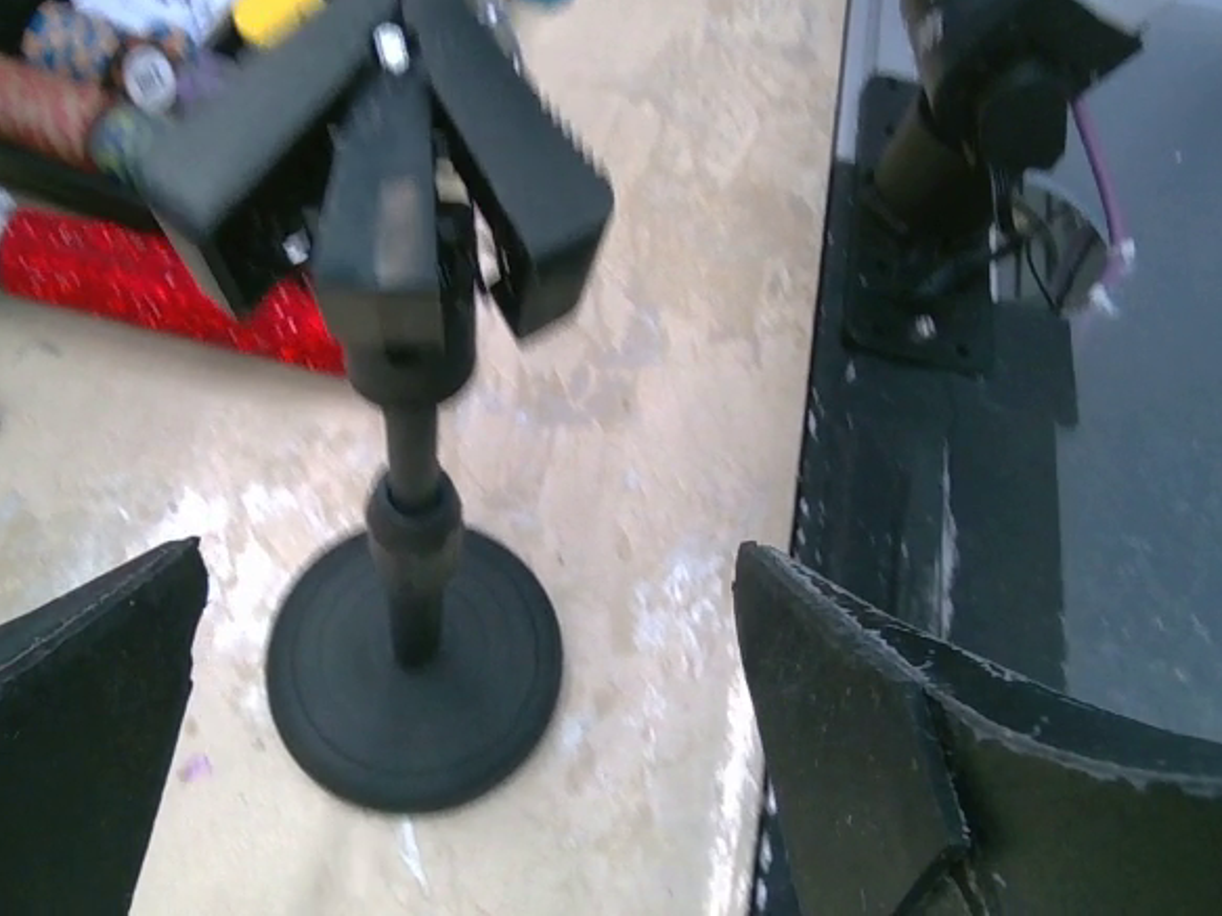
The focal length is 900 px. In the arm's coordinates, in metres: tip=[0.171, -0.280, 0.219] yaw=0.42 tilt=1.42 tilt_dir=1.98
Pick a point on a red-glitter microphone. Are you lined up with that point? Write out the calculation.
Red-glitter microphone: pixel (139, 277)
Going straight down, the gripper lands at: (461, 797)
Offset right in the image ≈ -0.140 m
Offset up in the image ≈ 0.192 m
Image right, in the arm's axes = (cos(yaw), sin(yaw)) = (cos(0.42), sin(0.42)) = (0.913, 0.408)
Image up, in the arm's axes = (-sin(yaw), cos(yaw)) = (-0.408, 0.913)
Move = offset right · image right + offset up · image up = -0.140 · (0.913, 0.408) + 0.192 · (-0.408, 0.913) = (-0.206, 0.118) m
New position = tip + move = (0.171, -0.280) + (-0.206, 0.118) = (-0.035, -0.162) m
Length of the move = √((-0.206)² + 0.118²) = 0.237 m
Lined up (within 0.02 m)? 0.237 ≥ 0.02, so no
